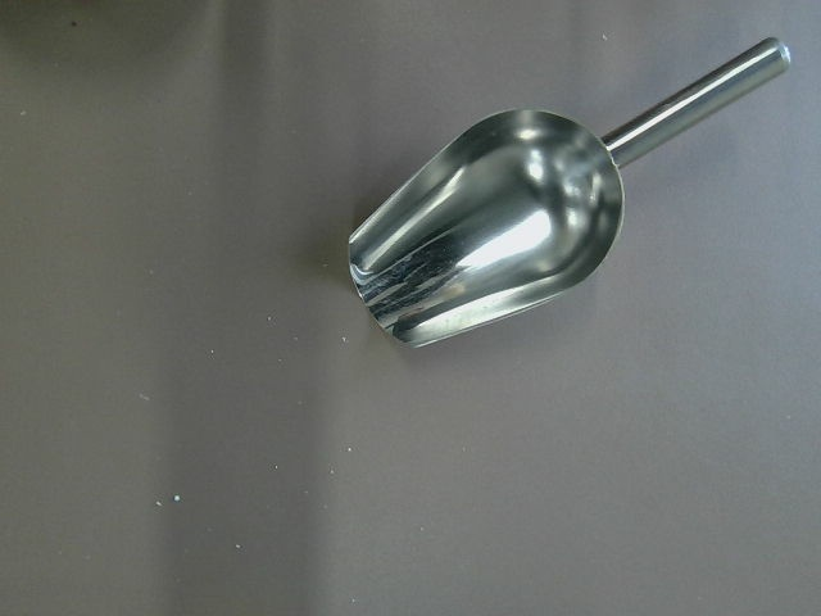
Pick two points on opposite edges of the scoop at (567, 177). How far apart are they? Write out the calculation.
Physical size ≈ 24.6 cm
Edges: (366, 306), (780, 42)
Apparent size = √((780 − 366)² + (306 − 42)²) = 491 px
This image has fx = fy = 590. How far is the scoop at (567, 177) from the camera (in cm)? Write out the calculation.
Distance from the camera = focal length × physical size / apparent size = 590 × 24.6 / 491 = 29.6 cm
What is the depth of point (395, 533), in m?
0.339
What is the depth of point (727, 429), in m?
0.338
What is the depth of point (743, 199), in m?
0.335
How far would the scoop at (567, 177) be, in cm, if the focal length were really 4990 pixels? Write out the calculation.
Distance from the camera = focal length × physical size / apparent size = 4990 × 24.6 / 491 = 250.0 cm
